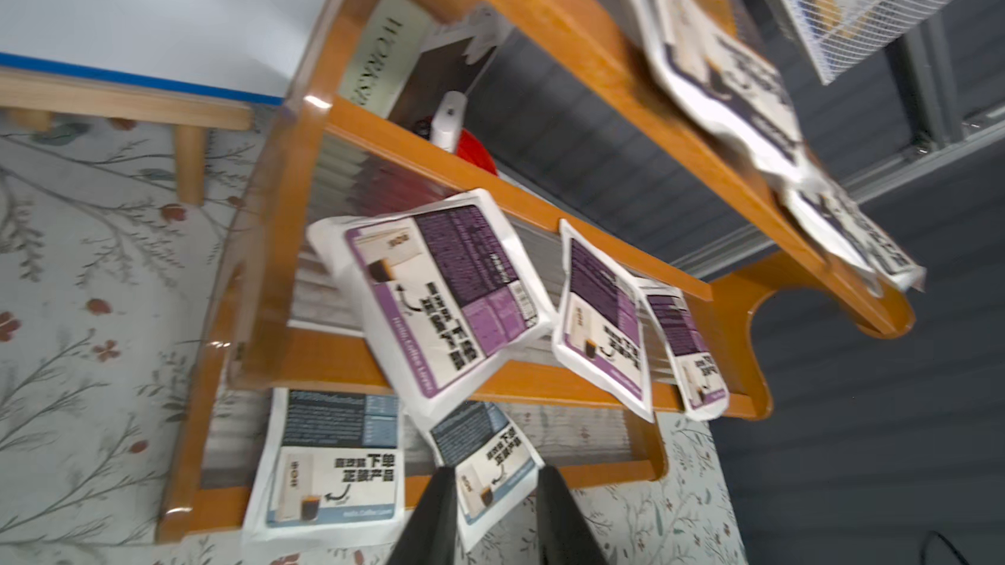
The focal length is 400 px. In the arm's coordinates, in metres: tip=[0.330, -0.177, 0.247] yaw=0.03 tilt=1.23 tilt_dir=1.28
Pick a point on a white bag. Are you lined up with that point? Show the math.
White bag: pixel (437, 279)
Going straight down, the gripper lands at: (250, 535)
Error right in the picture: about 0.019 m
Error up in the picture: about 0.095 m
Picture right, in the arm's axes = (cos(yaw), sin(yaw)) = (cos(0.03), sin(0.03)) = (1.000, 0.030)
Picture up, in the arm's axes = (-sin(yaw), cos(yaw)) = (-0.030, 1.000)
Move = error right * picture right + error up * picture up = 0.019 * (1.000, 0.030) + 0.095 * (-0.030, 1.000) = (0.016, 0.096) m
Target = tip + move = (0.330, -0.177) + (0.016, 0.096) = (0.346, -0.081) m
Distance to move = sqrt(0.016^2 + 0.096^2) = 0.097 m
Lined up (within 0.02 m)? 0.097 >= 0.02, so no
